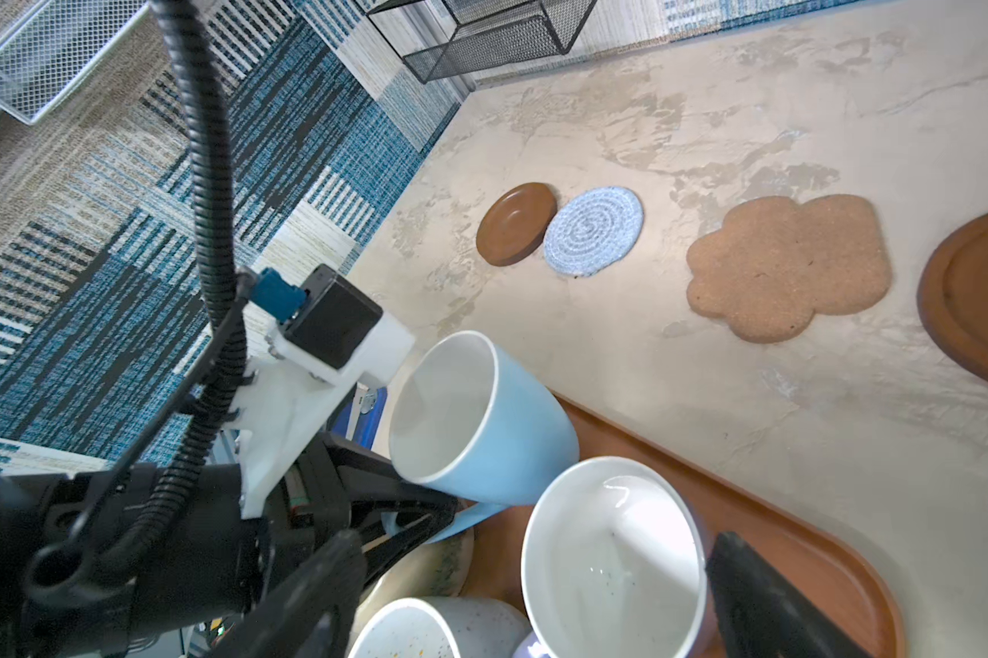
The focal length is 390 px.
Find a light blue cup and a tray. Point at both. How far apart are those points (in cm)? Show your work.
Light blue cup: pixel (504, 427), depth ≈ 19.5 cm
Tray: pixel (826, 570), depth ≈ 19.8 cm
Offset in the image plane ≈ 17.9 cm
Depth offset = 19.8 - 19.5 = 0.3 cm
Distance = sqrt(offset in the image plane^2 + depth offset^2) = sqrt(17.9^2 + 0.3^2) = 17.9 cm
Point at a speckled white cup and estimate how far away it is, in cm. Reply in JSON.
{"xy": [409, 647], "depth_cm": 22.6}
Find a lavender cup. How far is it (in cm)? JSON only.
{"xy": [611, 570], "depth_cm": 23.6}
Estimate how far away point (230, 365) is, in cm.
14.4
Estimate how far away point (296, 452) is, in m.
0.154
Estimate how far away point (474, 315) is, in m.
0.439
